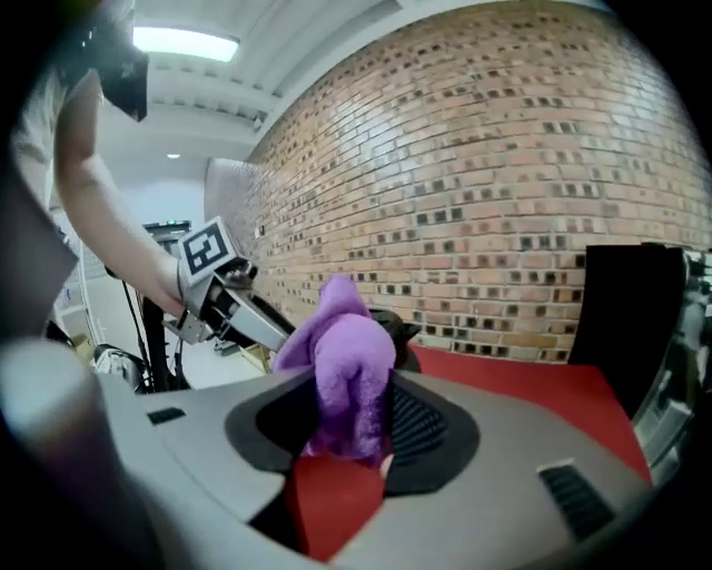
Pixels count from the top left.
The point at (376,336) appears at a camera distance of 106mm.
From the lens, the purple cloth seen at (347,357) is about 90mm away.
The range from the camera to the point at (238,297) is 169mm.
